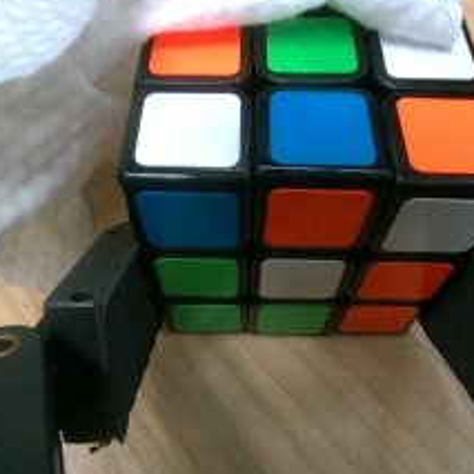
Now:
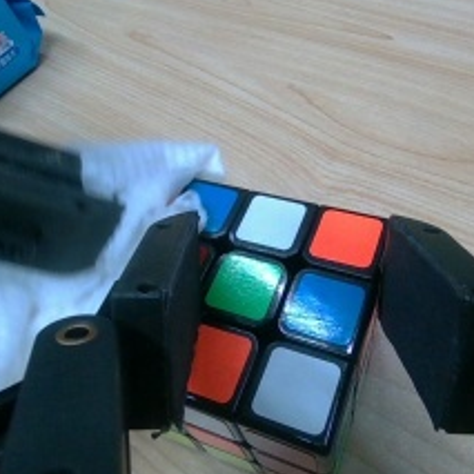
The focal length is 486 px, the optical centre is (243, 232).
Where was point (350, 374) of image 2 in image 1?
on the gripper
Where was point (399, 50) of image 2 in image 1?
out of view
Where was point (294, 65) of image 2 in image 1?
out of view
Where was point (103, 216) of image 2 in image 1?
moved
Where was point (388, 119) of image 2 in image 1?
out of view
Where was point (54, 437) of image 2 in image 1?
on the gripper
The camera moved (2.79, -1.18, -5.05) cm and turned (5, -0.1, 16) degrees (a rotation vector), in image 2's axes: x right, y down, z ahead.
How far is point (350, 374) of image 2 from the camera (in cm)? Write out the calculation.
Same point in image 1: it moves with the camera, so can't triangulate
Depth by eye ~ 8.2 cm
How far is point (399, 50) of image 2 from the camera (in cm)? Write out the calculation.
Same point in image 1: out of view, so can't triangulate
Depth by eye ~ 24.4 cm
